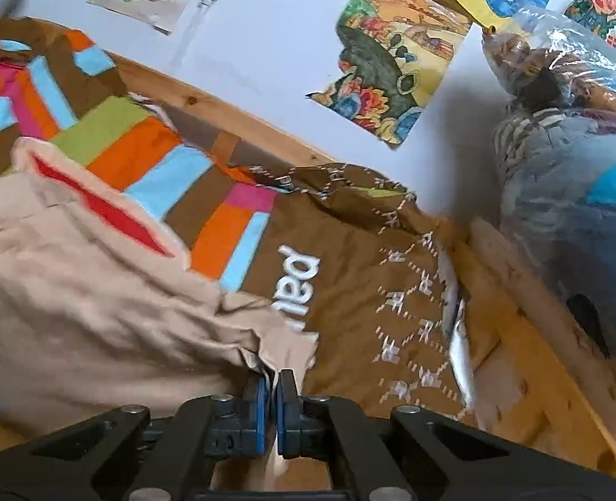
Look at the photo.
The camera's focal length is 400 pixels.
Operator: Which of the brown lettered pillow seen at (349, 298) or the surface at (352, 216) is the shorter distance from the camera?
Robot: the brown lettered pillow seen at (349, 298)
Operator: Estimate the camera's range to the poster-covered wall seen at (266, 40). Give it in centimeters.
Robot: That's 83.2 centimeters.
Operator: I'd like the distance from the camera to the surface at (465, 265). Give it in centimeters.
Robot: It's about 80.0 centimeters away.
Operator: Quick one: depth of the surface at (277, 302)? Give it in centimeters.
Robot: It's about 61.3 centimeters away.
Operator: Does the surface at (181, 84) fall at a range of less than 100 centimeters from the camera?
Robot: yep
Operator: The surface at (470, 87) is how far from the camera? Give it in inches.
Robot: Its depth is about 33.4 inches.
